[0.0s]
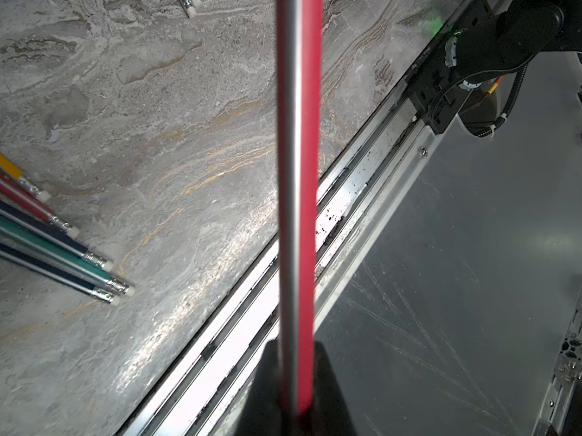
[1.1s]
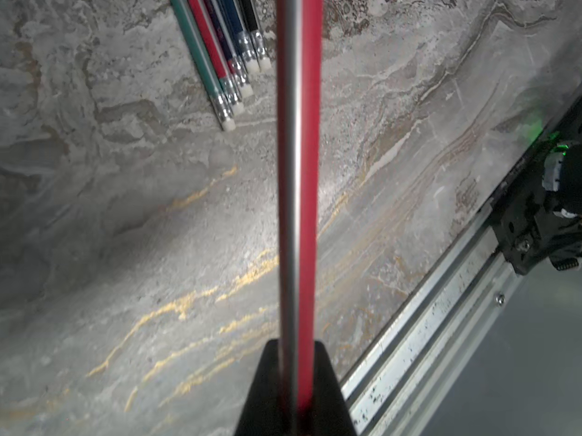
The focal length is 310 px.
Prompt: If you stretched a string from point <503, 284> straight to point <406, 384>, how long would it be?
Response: 127 millimetres.

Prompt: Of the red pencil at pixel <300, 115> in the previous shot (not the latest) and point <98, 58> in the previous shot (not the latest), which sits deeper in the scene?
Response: Point <98, 58> in the previous shot (not the latest).

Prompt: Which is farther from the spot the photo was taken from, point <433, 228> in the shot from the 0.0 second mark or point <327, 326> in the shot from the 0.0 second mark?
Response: Point <433, 228> in the shot from the 0.0 second mark.

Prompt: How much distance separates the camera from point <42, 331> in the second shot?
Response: 143 millimetres.

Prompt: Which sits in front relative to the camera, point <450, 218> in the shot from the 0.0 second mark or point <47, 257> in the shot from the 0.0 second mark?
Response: Point <47, 257> in the shot from the 0.0 second mark.

